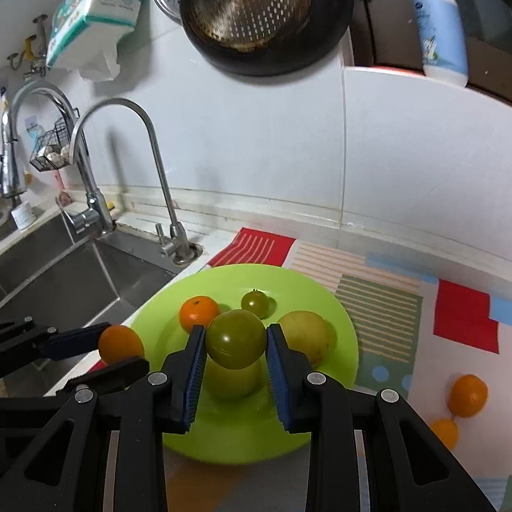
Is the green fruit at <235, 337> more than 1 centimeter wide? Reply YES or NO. YES
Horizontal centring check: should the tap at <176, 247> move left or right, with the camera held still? right
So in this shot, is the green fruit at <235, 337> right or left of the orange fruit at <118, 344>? right
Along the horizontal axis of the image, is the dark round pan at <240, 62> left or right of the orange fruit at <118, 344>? right
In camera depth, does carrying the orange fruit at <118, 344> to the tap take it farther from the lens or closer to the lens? farther
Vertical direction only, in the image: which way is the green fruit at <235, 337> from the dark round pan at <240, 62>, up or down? down
